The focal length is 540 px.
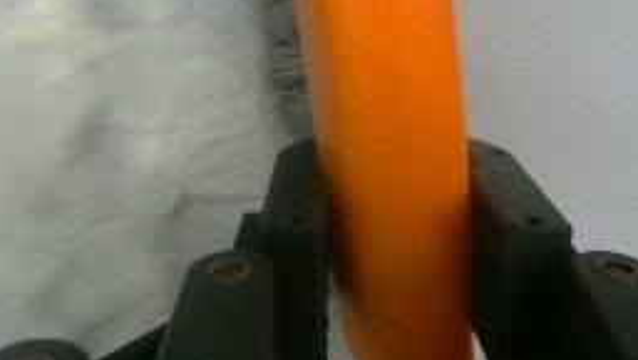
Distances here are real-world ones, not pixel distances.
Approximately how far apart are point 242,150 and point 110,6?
5.7 centimetres

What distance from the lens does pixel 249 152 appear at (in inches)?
6.08

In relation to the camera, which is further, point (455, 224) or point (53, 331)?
point (53, 331)

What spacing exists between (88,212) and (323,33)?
0.107 metres

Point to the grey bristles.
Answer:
(269,6)

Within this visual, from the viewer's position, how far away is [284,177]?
0.299ft

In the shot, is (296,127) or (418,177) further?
(296,127)

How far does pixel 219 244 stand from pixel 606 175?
0.114 m

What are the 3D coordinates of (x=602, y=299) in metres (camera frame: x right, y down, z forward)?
(0.035, 0.015, 0.065)

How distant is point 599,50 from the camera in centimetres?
15.5

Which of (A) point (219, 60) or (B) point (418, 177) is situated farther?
(A) point (219, 60)

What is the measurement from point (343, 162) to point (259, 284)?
2.5cm

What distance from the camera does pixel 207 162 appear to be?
0.155 m

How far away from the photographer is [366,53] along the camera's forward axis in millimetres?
79

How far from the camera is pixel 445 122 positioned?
3.24 inches

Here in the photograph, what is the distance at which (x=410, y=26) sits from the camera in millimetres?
78

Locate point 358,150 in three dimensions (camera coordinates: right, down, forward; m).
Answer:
(0.006, -0.005, 0.082)

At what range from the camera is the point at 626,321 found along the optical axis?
0.061 m

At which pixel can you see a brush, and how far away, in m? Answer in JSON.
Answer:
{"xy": [388, 105], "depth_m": 0.081}
